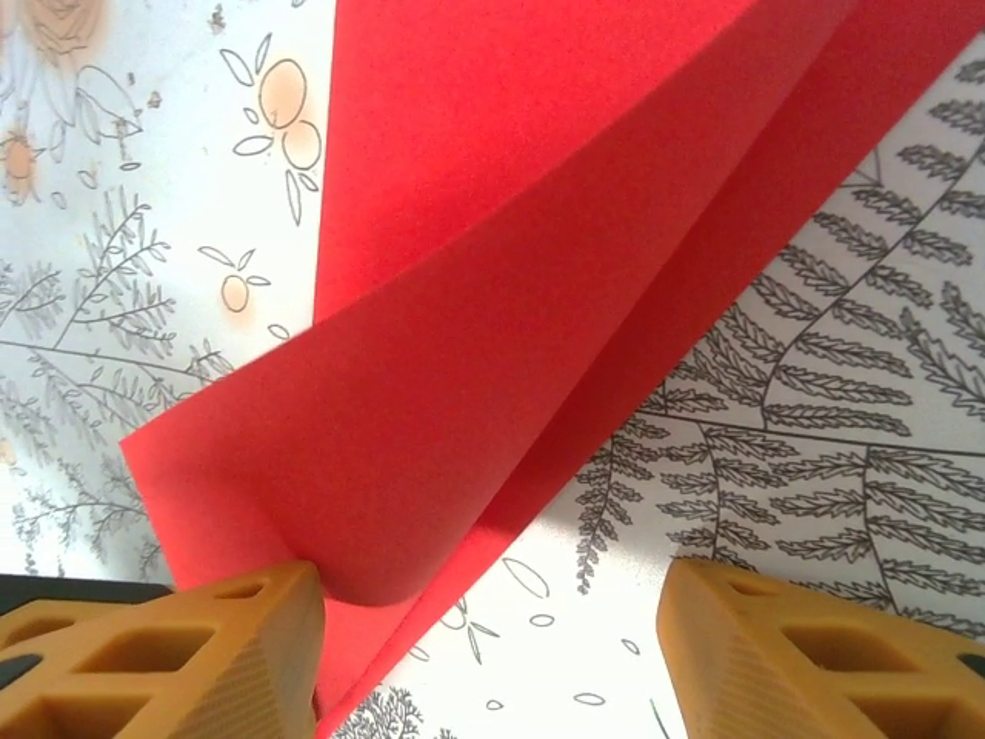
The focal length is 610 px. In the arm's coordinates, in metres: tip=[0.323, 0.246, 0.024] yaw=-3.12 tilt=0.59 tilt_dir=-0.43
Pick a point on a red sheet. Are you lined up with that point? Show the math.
Red sheet: pixel (559, 183)
Where the gripper would land: (535, 553)
Gap right in the picture: about 0.013 m
Gap up in the picture: about 0.059 m
Picture right, in the arm's axes = (cos(yaw), sin(yaw)) = (cos(-3.12), sin(-3.12)) = (-1.000, -0.022)
Picture up, in the arm's axes = (-sin(yaw), cos(yaw)) = (0.022, -1.000)
Move = gap right * picture right + gap up * picture up = 0.013 * (-1.000, -0.022) + 0.059 * (0.022, -1.000) = (-0.012, -0.059) m
Target = tip + move = (0.323, 0.246) + (-0.012, -0.059) = (0.311, 0.187) m
Distance to move = sqrt((-0.012)^2 + (-0.059)^2) = 0.060 m
Lined up (within 0.02 m)? 0.060 >= 0.02, so no
